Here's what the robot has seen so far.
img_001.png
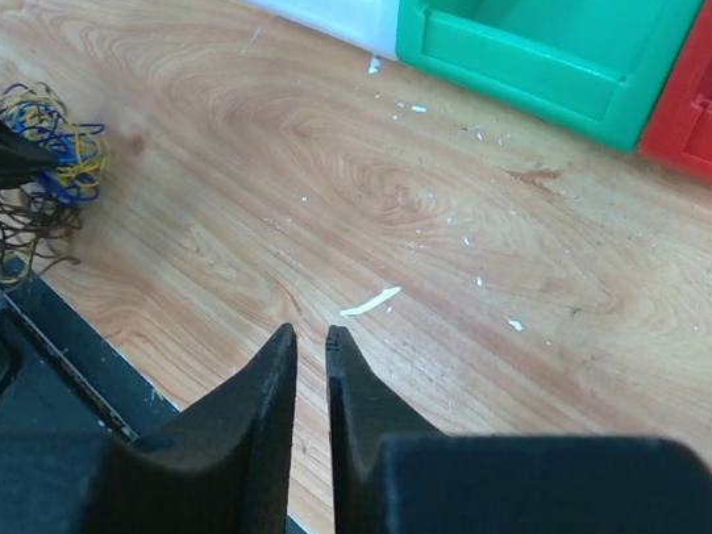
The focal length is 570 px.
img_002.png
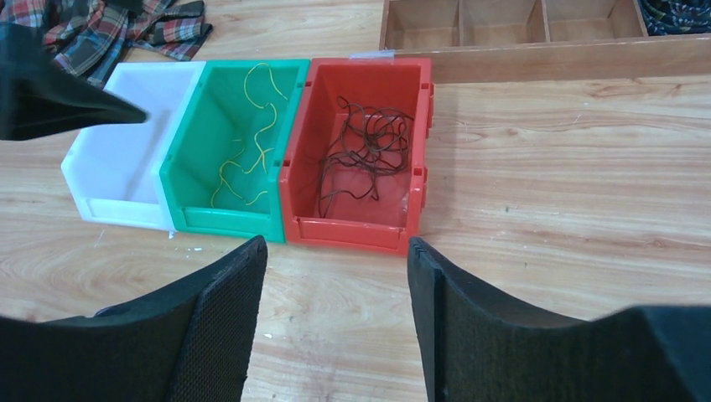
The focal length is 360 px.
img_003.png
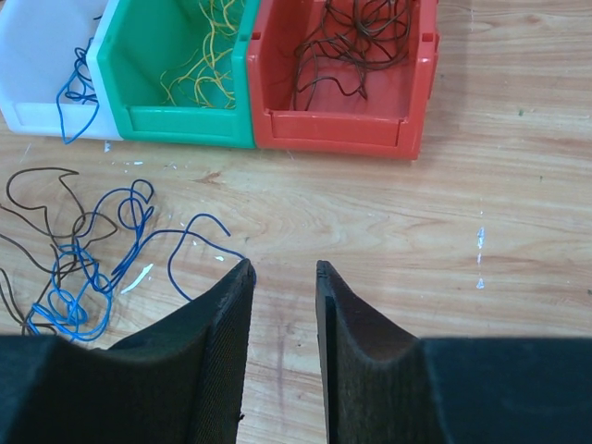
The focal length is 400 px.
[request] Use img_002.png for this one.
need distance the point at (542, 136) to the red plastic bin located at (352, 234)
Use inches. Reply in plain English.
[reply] approx 8.8 inches
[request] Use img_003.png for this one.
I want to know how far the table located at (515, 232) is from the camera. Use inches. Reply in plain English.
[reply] I'd estimate 10.5 inches.
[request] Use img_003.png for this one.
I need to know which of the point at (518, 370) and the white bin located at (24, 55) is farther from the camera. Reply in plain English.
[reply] The white bin located at (24, 55) is the farther one.
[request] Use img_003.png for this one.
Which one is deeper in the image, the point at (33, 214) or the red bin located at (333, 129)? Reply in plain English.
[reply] The point at (33, 214) is deeper.
